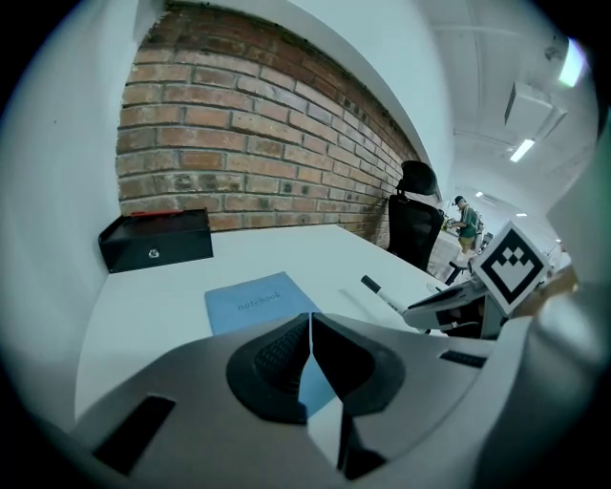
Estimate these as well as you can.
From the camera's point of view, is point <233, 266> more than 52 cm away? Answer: No.
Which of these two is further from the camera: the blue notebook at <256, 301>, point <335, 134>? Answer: Point <335, 134>.
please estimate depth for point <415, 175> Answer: 65.6 cm.
